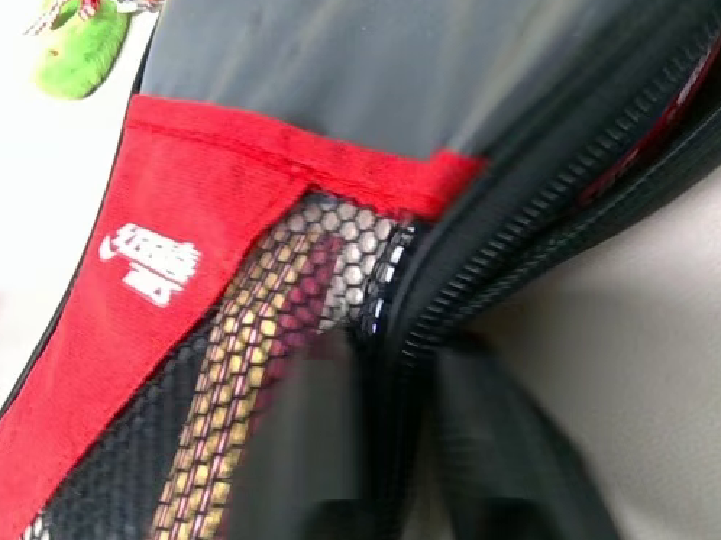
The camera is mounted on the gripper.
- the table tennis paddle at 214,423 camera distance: 0.10 m
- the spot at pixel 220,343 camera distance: 0.10 m
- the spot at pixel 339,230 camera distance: 0.10 m
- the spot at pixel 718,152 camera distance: 0.09 m
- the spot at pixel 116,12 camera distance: 0.24 m
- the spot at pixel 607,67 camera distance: 0.08 m
